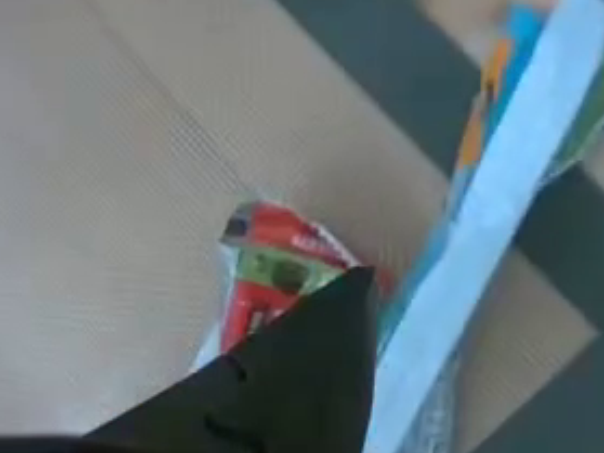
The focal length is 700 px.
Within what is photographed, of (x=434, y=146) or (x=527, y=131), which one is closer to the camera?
(x=527, y=131)

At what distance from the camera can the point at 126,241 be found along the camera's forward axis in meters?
0.215

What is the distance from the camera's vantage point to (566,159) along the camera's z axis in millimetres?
143

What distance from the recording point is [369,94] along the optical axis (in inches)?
7.08

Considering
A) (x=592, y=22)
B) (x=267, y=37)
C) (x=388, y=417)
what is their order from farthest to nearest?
1. (x=267, y=37)
2. (x=388, y=417)
3. (x=592, y=22)

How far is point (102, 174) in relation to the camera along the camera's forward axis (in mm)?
216

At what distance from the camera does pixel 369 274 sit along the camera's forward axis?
104mm

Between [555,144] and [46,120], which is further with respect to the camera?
[46,120]

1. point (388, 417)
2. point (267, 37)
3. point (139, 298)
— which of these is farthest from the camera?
point (139, 298)

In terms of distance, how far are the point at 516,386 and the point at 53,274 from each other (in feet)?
0.455

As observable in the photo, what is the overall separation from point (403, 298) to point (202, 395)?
0.307ft

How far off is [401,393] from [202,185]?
0.270ft

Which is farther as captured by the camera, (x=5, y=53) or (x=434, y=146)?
(x=5, y=53)

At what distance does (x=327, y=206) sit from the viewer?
18.8 cm

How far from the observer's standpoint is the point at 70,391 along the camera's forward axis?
0.752 feet

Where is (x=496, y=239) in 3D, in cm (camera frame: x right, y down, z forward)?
(4.1, 0.3, 14.3)

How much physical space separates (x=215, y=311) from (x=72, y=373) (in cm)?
5.2

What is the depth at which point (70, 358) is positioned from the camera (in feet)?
0.747

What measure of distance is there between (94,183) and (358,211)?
8.1 centimetres

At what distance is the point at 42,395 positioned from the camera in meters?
0.234

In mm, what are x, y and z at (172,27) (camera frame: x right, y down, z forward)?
(-35, -55, 202)

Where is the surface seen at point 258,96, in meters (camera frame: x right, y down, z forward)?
(-0.011, -0.035, 0.193)

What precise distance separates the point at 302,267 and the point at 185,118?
0.060 metres
